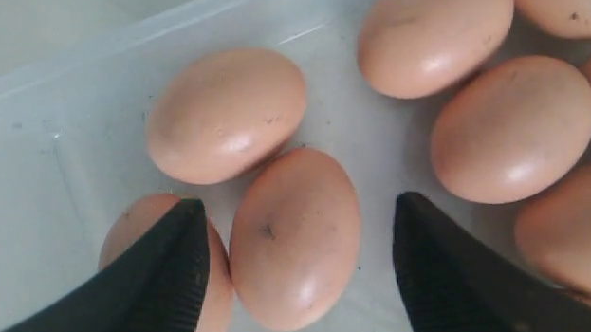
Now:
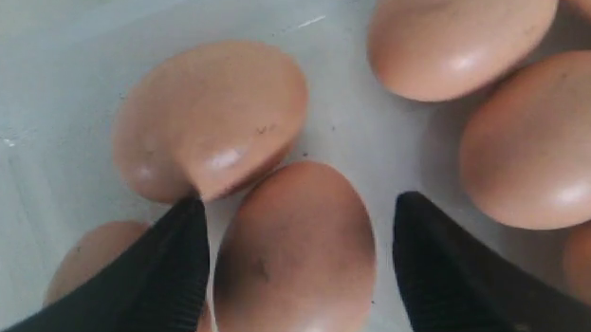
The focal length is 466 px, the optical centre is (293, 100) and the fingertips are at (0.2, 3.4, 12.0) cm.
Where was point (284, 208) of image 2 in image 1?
[286, 185]
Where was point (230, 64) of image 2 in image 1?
[242, 67]
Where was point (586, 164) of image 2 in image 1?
[532, 148]
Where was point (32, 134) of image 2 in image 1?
[74, 127]
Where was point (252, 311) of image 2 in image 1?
[261, 263]
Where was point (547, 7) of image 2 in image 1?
[504, 19]
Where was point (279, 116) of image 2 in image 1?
[283, 109]
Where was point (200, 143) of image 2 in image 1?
[220, 131]
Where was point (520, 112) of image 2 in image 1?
[479, 106]
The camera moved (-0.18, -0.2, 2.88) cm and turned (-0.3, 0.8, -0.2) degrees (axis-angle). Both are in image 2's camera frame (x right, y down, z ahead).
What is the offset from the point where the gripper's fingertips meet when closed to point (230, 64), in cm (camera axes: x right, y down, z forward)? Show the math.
In image 1: (242, 67)
Lens distortion: small
With the camera's turn undone = (242, 67) rotated by (0.3, -0.8, 0.2) degrees = (236, 64)
Parallax in x = 236 - 230 = 6 px, too small to triangulate
Estimated depth ≈ 12.3 cm
Right of the camera = (x - centre x) × depth / focal length = (230 - 293) × 12.3 / 466 = -1.7 cm
Down from the camera = (y - centre y) × depth / focal length = (64 - 100) × 12.3 / 466 = -1.0 cm
Offset = (right, down, depth) - fingertips = (-1.7, -1.0, 12.3) - (0.2, 3.4, 12.0) = (-1.9, -4.4, 0.3) cm
Between the fingers? no
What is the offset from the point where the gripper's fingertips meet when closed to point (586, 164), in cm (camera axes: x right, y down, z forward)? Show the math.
In image 1: (532, 148)
Lens distortion: small
With the camera's turn undone = (532, 148) rotated by (0.3, -0.8, 0.2) degrees = (524, 146)
Parallax in x = 524 - 586 = -62 px
Pixels from centre = 524 - 293 = 231 px
Depth = (focal length × move right - pixels from centre × move ahead) / parallax = (466 × (-0.18) - 231 × 2.88) / (-62) = (-83.88 - 665.28) / (-62) = -749.16 / (-62) = 12.1 cm
Right of the camera = (x - centre x) × depth / focal length = (586 - 293) × 12.1 / 466 = 7.6 cm
Down from the camera = (y - centre y) × depth / focal length = (164 - 100) × 12.1 / 466 = 1.7 cm
Offset = (right, down, depth) - fingertips = (7.6, 1.7, 12.1) - (0.2, 3.4, 12.0) = (7.4, -1.7, 0.1) cm
Between the fingers? no
